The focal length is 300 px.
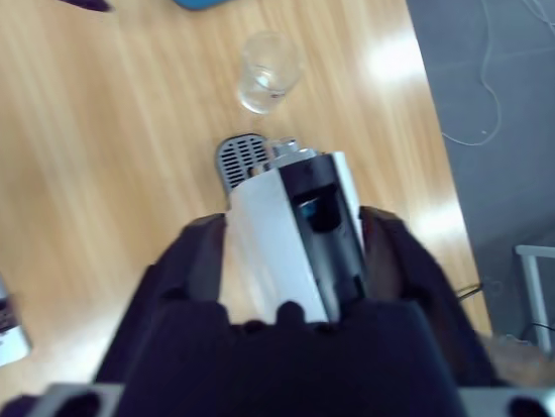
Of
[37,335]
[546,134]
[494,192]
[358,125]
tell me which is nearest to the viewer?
[37,335]

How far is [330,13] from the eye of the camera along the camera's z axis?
493 millimetres

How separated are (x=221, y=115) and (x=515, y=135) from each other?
1.907 metres

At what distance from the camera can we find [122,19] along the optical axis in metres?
0.407

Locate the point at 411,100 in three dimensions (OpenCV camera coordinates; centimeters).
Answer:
(23.3, -18.8, 52.9)

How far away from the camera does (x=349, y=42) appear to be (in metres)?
0.500

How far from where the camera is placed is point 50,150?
0.376 m

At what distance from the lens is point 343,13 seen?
0.499 meters

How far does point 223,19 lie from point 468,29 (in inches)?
67.98

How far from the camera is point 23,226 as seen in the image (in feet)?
1.193

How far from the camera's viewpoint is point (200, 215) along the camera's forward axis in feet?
1.376

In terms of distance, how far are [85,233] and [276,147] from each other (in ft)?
0.918

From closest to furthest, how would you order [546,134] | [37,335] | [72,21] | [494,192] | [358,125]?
[37,335] < [72,21] < [358,125] < [494,192] < [546,134]

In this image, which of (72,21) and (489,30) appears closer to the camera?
(72,21)

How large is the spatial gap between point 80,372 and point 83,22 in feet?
1.436

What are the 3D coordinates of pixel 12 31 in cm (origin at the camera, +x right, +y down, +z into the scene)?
(-31.6, -21.1, 37.0)

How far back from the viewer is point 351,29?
503mm

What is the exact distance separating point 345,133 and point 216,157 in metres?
0.210

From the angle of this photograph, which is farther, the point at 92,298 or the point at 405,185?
the point at 405,185

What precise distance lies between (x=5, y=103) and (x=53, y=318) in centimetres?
26.3

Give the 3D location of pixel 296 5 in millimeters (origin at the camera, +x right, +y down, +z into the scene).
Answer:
(29, -308, 477)

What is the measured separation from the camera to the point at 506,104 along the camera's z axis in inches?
65.42
